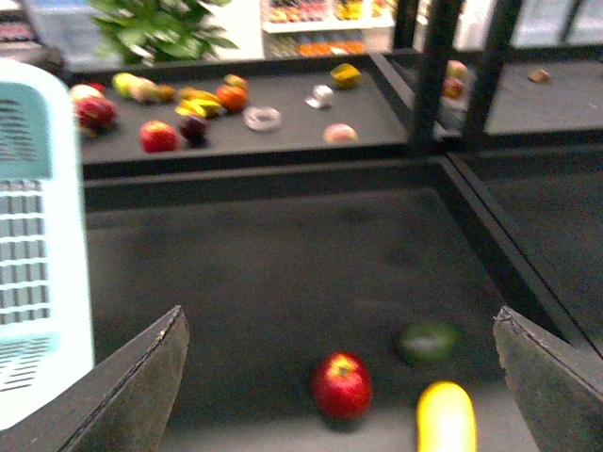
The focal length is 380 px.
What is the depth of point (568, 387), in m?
0.074
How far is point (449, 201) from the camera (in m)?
0.785
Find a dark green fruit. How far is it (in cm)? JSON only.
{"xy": [427, 341], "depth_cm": 50.3}
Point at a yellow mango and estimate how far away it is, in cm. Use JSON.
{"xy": [446, 420], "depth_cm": 42.7}
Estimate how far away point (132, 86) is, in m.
1.274
